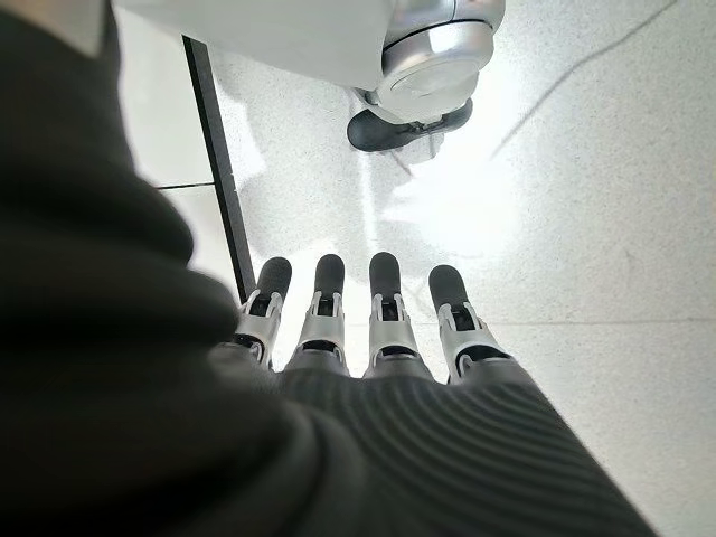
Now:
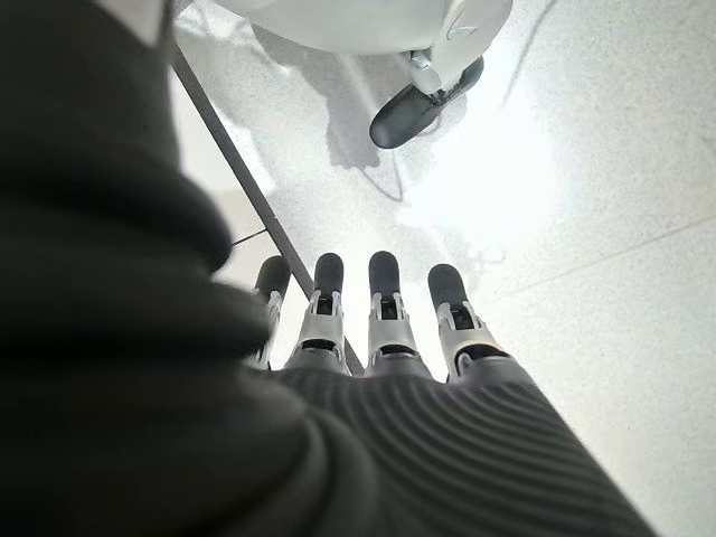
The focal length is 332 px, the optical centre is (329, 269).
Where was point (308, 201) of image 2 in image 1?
[269, 171]
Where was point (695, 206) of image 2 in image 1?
[596, 306]
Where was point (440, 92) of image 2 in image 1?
[417, 123]
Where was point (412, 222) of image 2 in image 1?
[358, 228]
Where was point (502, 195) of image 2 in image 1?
[444, 235]
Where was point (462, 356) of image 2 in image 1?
on the gripper
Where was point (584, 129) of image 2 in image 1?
[532, 203]
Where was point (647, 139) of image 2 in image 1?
[580, 233]
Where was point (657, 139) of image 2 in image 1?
[588, 236]
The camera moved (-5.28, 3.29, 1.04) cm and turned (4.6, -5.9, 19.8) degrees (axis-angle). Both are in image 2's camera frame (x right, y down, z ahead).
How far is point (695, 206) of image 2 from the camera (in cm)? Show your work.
In image 1: (596, 306)
Lens distortion: too large to triangulate
Depth by eye ≈ 47.3 cm
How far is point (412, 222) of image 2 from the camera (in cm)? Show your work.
In image 1: (358, 228)
Lens distortion: small
Without the rotation = (358, 228) rotated by (-4.6, 5.9, -19.8) degrees = (381, 241)
Shift in x = 381 - 412 = -31 px
Pixels from centre = 381 - 329 = 52 px
Depth = (focal length · move right - pixels from centre · move ahead) / shift = (332 · (-5.28) - 52 · 1.04) / (-31) = (-1752.96 - 54.08) / (-31) = -1807.04 / (-31) = 58.3 cm
